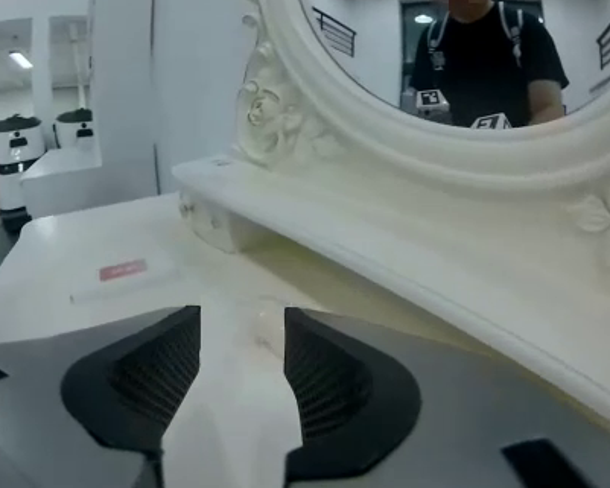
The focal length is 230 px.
How far back from the lens is point <163, 139>? I need it in mm.

From the lens, point <163, 139> is about 724 millimetres away.

Please tell me the depth of point <285, 88> as seen from the camera. I need it in mm.

Point <285, 88> sits 279 millimetres from the camera.

Relative to the camera, is point <413, 259> farther off than point <324, 294>?

no

How far away does the labelled box near <114, 277> sit from the point where this was shot? I need it in mm.

The labelled box near <114, 277> has a depth from the camera of 200 millimetres.

Looking at this photo, what's the depth of point <169, 388>? I need it in mm.

Point <169, 388> appears at a camera distance of 77 millimetres.

